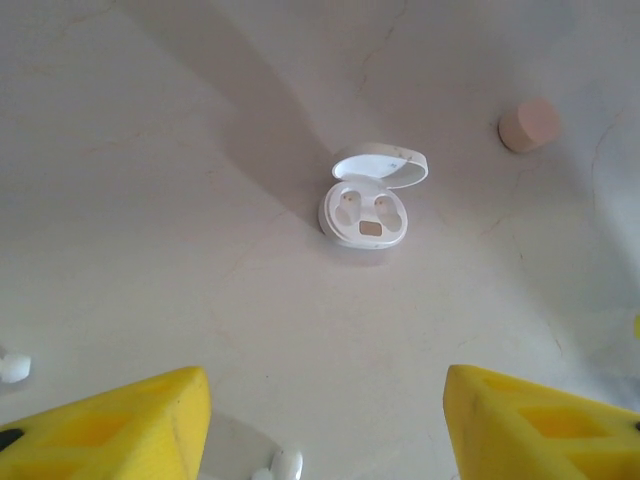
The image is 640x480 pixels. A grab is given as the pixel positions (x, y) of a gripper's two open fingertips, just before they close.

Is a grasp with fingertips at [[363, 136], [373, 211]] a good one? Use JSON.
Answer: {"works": true}

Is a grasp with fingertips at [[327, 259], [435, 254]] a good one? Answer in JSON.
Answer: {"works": false, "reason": "slips"}

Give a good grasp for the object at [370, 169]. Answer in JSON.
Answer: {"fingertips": [[310, 144], [425, 203]]}

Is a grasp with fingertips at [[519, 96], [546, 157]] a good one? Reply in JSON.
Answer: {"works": true}

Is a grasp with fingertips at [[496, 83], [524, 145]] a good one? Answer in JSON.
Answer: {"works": false, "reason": "finger_hits_object"}

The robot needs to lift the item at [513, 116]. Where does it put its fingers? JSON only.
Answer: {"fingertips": [[507, 100], [538, 161]]}

